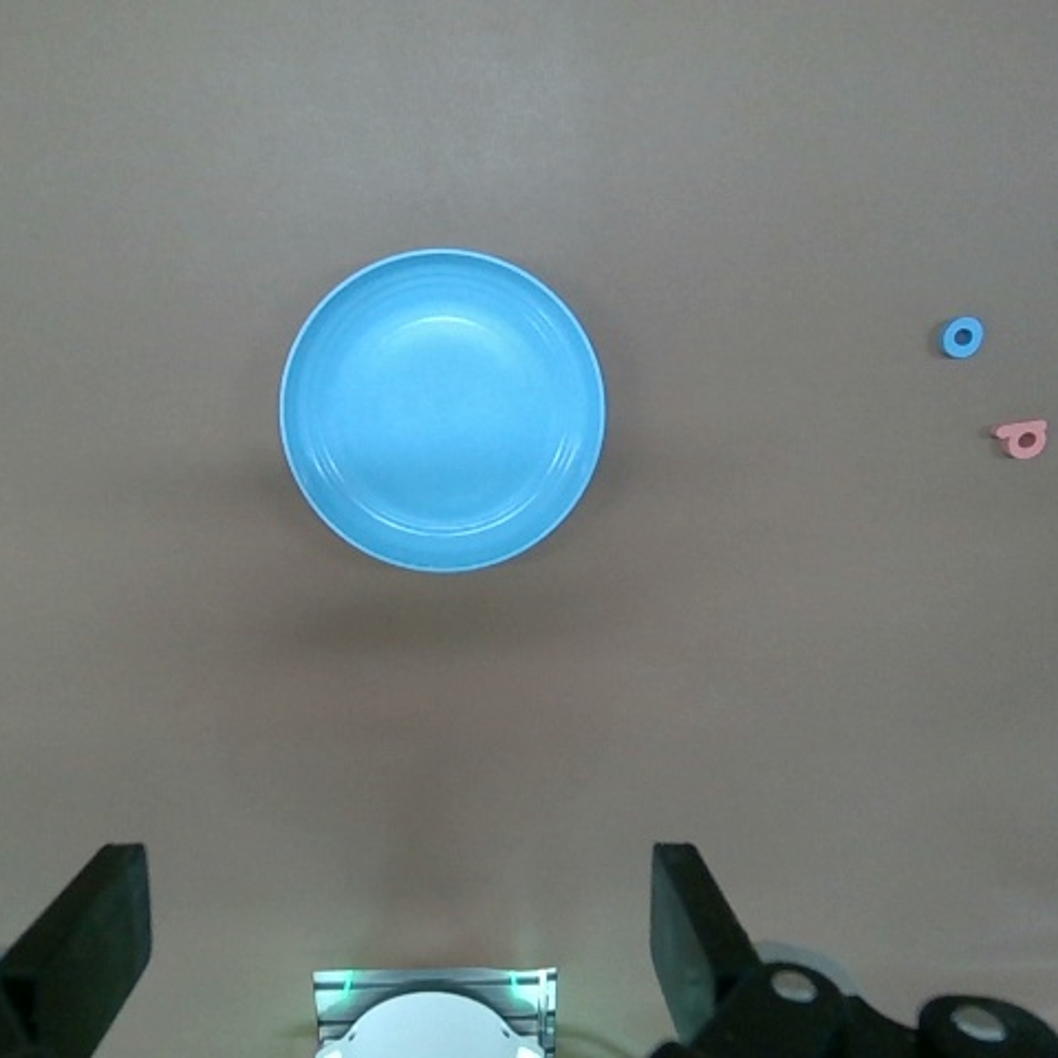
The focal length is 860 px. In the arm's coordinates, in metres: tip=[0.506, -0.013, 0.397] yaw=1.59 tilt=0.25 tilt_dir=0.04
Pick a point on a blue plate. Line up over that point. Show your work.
Blue plate: at (444, 411)
Going straight down, the gripper lands at: (434, 429)
Offset right in the image ≈ 0.006 m
Offset up in the image ≈ 0.012 m
Image right, in the arm's axes = (cos(yaw), sin(yaw)) = (cos(1.59), sin(1.59)) = (-0.019, 1.000)
Image up, in the arm's axes = (-sin(yaw), cos(yaw)) = (-1.000, -0.019)
Move = offset right × image right + offset up × image up = 0.006 × (-0.019, 1.000) + 0.012 × (-1.000, -0.019) = (-0.012, 0.006) m
New position = tip + move = (0.506, -0.013) + (-0.012, 0.006) = (0.494, -0.007) m
Length of the move = √((-0.012)² + 0.006²) = 0.013 m
Lined up already (within 0.02 m)? 0.013 < 0.02, so yes
